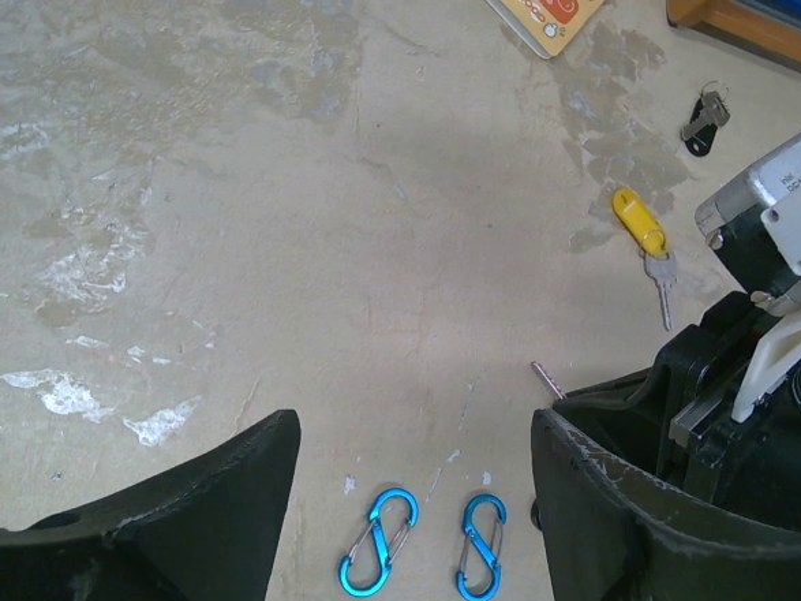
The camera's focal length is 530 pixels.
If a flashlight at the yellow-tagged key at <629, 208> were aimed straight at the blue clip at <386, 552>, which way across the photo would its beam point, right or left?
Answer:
left
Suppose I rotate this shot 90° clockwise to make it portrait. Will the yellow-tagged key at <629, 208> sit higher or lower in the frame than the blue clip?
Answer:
lower
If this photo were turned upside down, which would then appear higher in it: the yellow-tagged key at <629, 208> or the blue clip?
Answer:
the blue clip
